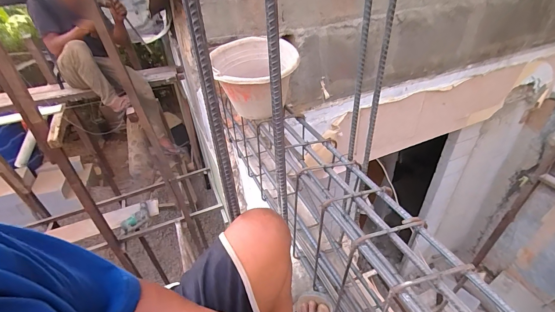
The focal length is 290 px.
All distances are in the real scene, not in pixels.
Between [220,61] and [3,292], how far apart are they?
760 mm

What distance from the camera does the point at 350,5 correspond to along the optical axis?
1312mm

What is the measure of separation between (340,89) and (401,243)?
1.185m

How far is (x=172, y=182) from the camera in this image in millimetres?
2278

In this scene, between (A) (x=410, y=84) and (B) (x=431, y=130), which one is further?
(B) (x=431, y=130)

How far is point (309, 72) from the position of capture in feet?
4.850

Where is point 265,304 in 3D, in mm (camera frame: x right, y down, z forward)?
(-21, 265, 512)

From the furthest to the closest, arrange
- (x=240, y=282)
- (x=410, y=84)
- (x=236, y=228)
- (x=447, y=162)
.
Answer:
1. (x=447, y=162)
2. (x=410, y=84)
3. (x=236, y=228)
4. (x=240, y=282)

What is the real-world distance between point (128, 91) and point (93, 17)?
44.9cm

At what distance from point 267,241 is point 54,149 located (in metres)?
1.798

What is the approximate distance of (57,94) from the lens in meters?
2.050

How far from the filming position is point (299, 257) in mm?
835

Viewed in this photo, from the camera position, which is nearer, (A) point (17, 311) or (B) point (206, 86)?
(A) point (17, 311)

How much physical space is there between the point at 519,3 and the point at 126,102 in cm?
247.8

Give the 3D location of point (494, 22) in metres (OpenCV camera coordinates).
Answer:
(1.281, -0.788, 1.696)

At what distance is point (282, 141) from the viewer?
1.586 feet

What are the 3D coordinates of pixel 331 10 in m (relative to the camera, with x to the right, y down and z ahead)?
(0.247, -0.663, 1.308)

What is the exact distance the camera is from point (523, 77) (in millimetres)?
2093

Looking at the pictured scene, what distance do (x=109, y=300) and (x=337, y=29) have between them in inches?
54.97

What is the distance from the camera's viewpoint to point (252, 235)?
0.486 meters

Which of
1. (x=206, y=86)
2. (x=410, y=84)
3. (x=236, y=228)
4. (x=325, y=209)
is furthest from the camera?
(x=410, y=84)

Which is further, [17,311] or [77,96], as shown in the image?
[77,96]

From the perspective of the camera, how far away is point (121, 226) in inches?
96.41
